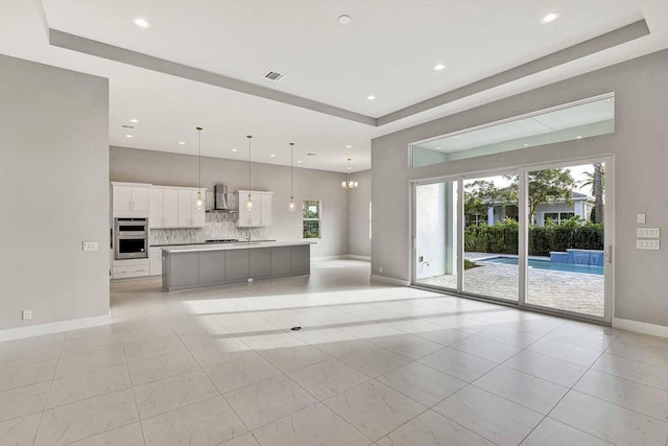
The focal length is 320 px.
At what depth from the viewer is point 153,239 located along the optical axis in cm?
844

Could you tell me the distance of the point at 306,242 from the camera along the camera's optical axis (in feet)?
27.1

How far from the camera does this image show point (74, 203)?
4.12 meters

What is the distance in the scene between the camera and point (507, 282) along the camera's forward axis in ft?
17.9

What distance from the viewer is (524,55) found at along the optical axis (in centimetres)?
420

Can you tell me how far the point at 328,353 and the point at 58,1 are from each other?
437 cm

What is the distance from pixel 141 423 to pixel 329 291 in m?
4.39

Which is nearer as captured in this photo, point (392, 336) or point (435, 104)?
point (392, 336)

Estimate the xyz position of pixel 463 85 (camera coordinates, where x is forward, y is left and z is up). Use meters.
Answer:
(5.09, -2.04, 2.16)

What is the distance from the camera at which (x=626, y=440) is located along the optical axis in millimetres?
2027

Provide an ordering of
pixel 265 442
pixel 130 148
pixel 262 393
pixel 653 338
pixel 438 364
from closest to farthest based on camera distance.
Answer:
pixel 265 442
pixel 262 393
pixel 438 364
pixel 653 338
pixel 130 148

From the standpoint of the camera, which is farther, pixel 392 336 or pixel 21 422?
pixel 392 336

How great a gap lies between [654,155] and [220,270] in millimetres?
7162

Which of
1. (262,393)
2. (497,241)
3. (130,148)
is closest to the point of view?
(262,393)

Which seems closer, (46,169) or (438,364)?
(438,364)

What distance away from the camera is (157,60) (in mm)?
4211

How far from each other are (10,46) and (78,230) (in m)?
2.14

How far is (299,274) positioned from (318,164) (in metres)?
4.22

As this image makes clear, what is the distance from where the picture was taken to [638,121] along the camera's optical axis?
396 centimetres

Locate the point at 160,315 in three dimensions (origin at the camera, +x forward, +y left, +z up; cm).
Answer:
(475, 254, -136)

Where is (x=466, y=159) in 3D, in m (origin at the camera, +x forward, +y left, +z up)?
(5.88, -2.39, 1.15)

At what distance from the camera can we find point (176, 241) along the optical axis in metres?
8.77

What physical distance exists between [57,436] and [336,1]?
161 inches
